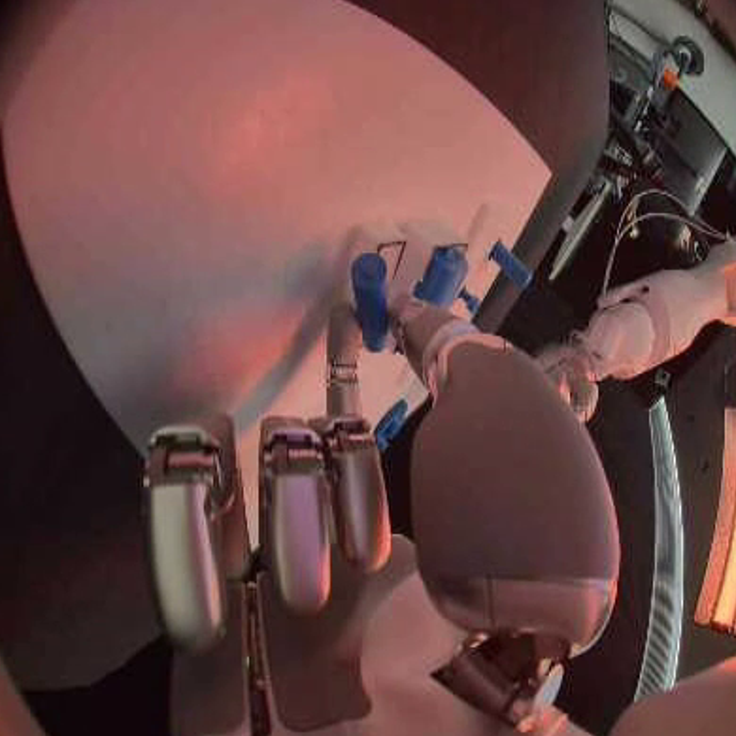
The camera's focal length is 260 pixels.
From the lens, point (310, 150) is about 7.2 cm away.
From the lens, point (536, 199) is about 23.5 cm away.
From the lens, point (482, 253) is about 21.0 cm away.
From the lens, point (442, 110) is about 9.1 cm away.
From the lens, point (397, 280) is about 12.8 cm away.
